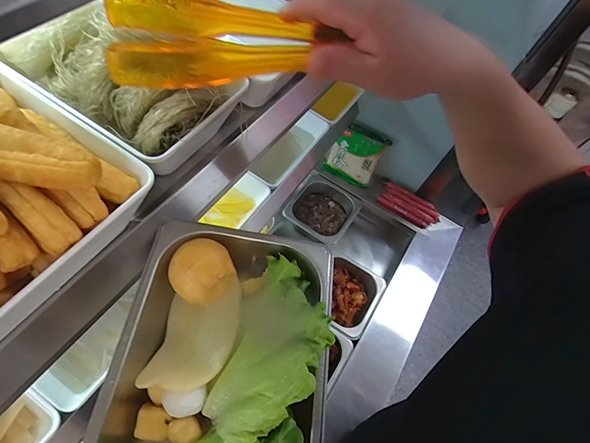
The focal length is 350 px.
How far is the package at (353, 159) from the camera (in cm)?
93.6
